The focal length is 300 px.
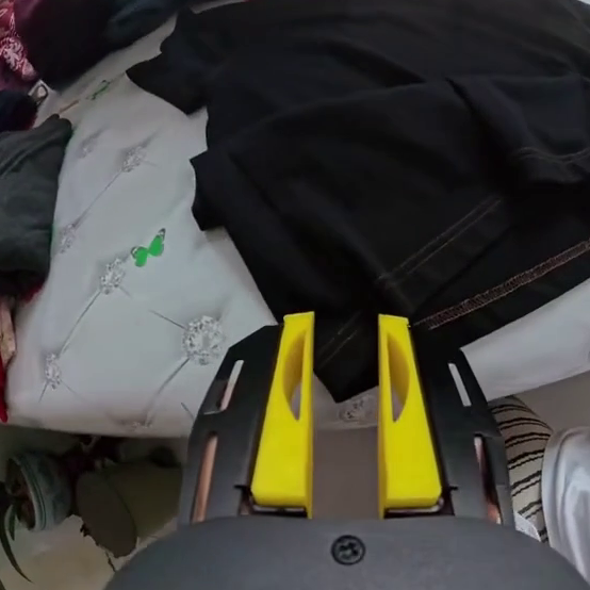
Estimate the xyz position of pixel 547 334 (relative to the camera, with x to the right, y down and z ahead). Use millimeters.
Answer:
(157, 23, 142)

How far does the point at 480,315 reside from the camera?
0.488 feet

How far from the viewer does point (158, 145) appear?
26.9cm

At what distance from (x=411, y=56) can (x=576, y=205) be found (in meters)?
0.19

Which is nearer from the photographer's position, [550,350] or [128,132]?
[550,350]

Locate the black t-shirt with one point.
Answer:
[437, 116]

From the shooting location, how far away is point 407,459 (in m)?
0.06

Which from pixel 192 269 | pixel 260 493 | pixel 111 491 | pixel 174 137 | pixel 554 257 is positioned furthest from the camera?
pixel 111 491

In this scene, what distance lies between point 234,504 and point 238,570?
0.02 metres

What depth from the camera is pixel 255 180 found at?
0.19 metres

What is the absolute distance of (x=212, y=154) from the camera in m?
0.20

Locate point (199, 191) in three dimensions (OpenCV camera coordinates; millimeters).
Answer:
(-68, -72, 202)

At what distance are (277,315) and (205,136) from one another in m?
0.19

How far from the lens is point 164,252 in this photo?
0.23 metres

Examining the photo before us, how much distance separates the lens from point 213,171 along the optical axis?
200 mm

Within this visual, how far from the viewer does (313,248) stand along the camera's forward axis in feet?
0.58

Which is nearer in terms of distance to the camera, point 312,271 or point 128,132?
point 312,271

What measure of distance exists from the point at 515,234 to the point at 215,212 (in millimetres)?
195
